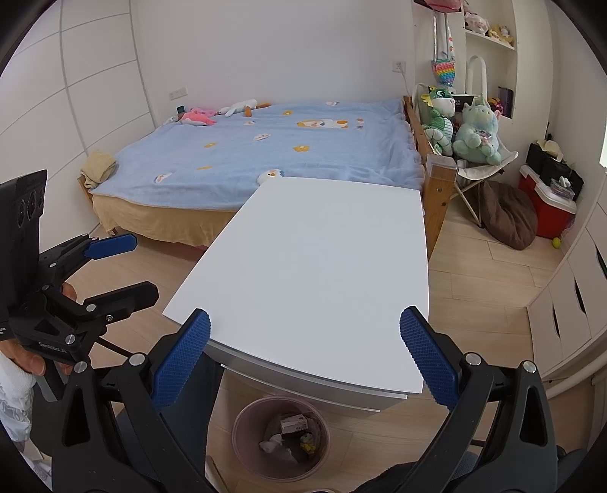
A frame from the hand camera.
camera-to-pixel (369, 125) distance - 1.021 m
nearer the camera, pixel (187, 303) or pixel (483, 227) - pixel (187, 303)
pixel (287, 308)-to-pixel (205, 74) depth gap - 1.131 m
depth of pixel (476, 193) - 1.041 m
